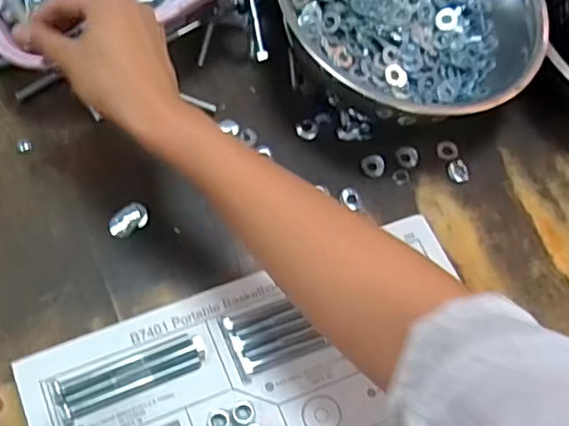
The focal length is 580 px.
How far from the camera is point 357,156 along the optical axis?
0.573 m

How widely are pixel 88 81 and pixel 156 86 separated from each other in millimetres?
46

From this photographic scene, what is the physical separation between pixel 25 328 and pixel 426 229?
364 mm

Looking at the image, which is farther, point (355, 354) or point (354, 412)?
point (354, 412)

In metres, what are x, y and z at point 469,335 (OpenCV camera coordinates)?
(0.094, 0.065, 0.309)

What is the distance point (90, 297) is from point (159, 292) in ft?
0.195

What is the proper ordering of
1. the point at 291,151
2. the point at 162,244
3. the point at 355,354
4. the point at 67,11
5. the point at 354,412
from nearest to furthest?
the point at 355,354, the point at 67,11, the point at 354,412, the point at 162,244, the point at 291,151

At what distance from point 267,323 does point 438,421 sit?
0.200 meters

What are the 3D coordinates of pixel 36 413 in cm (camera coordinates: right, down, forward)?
(-19.7, 15.9, 42.6)

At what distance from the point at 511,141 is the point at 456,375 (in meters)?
0.358

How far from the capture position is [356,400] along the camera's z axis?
0.465 m

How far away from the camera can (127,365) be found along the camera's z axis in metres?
0.448

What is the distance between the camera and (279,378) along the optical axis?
1.537 ft

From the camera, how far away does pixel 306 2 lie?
0.582 metres

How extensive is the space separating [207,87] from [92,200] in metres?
0.162

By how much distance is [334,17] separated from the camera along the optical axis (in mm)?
587

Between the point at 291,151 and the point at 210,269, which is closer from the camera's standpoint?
the point at 210,269

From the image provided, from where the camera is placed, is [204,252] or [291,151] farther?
[291,151]

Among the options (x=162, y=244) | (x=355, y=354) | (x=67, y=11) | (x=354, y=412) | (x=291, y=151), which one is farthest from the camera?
(x=291, y=151)

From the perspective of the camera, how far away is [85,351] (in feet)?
1.487

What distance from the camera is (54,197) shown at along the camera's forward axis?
0.513m

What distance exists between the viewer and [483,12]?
2.046 ft

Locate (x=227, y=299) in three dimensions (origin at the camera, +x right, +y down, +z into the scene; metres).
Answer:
(-0.051, 0.076, 0.490)
